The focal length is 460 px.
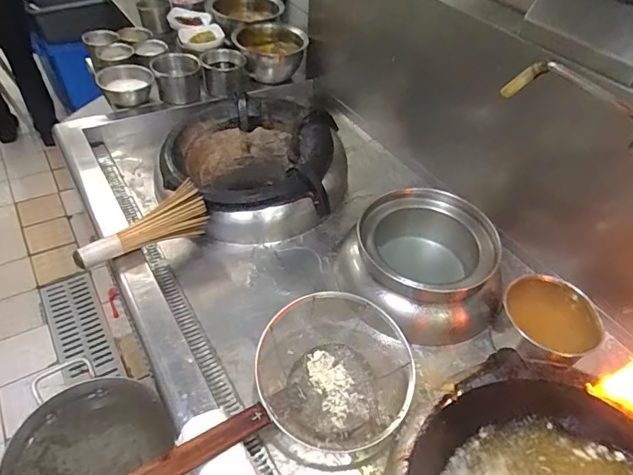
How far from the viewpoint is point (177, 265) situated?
1.13m

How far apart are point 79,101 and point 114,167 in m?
1.17

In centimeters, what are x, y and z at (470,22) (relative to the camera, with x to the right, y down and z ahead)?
(53.1, -74.1, 157.3)

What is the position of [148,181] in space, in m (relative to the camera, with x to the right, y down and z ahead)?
(-0.483, -0.160, 1.312)

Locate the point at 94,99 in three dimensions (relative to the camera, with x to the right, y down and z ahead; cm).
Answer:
(-99.6, -61.7, 204.8)

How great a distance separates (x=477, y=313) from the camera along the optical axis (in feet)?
3.29

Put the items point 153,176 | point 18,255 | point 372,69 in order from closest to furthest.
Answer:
point 153,176
point 372,69
point 18,255

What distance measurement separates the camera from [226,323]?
1.00m

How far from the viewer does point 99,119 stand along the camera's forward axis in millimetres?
1399

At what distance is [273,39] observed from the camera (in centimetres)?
167.4

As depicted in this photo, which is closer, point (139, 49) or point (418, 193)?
point (418, 193)

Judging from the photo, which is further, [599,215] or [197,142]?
[197,142]

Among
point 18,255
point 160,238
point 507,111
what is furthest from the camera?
point 18,255

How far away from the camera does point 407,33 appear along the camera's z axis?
1664mm

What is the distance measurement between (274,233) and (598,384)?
0.76 meters

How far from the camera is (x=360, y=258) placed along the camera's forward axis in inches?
45.13

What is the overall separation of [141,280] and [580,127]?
1320 millimetres

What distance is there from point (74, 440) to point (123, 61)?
116.4cm

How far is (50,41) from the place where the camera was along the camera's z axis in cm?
210.2

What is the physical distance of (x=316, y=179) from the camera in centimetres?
117.4

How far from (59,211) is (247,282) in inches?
59.82

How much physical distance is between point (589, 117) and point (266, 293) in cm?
110.0

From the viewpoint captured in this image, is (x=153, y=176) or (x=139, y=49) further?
(x=139, y=49)
